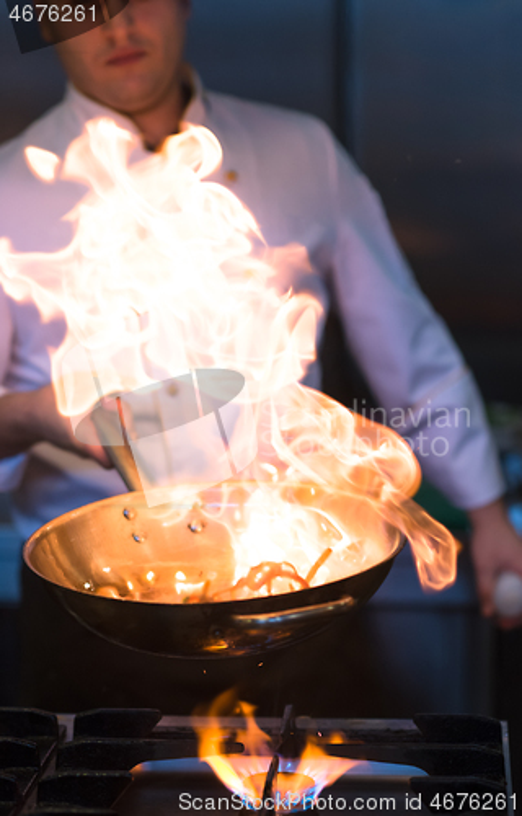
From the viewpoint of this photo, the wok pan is 1.00 m away.
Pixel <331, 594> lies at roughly 1.02 m from the camera.
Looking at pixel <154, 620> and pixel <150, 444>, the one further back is pixel <150, 444>.
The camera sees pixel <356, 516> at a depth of 1.20 m.
